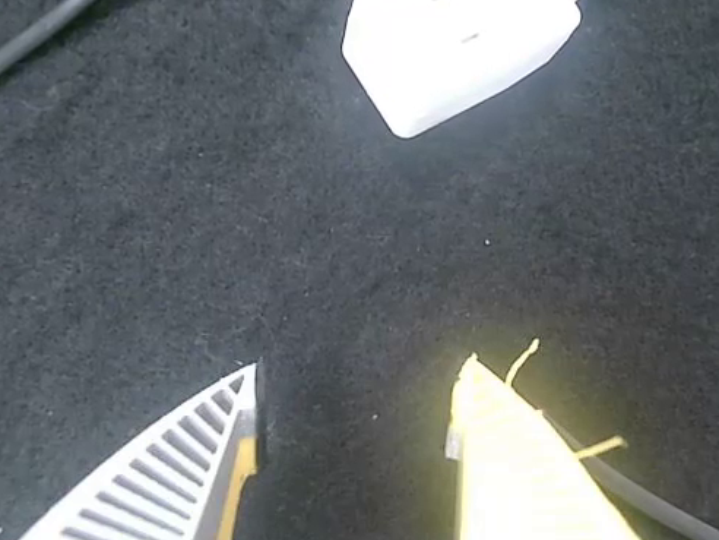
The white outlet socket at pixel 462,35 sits 0.151 meters from the camera.
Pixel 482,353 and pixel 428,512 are 0.037 meters apart.
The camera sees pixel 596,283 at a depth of 0.163 meters.
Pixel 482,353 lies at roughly 0.154 meters from the camera.
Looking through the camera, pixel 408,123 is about 0.159 meters away.
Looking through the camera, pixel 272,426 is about 0.144 meters away.
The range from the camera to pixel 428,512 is 0.144 meters.
